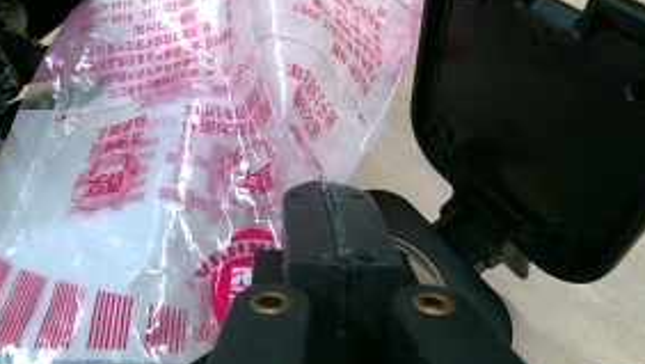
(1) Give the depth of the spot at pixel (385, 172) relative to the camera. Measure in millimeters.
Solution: About 278 millimetres
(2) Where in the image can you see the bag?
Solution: (174, 168)
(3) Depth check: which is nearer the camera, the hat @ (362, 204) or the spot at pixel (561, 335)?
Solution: I can't find the hat in this picture.
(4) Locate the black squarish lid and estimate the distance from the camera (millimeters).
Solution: (561, 99), 114 millimetres
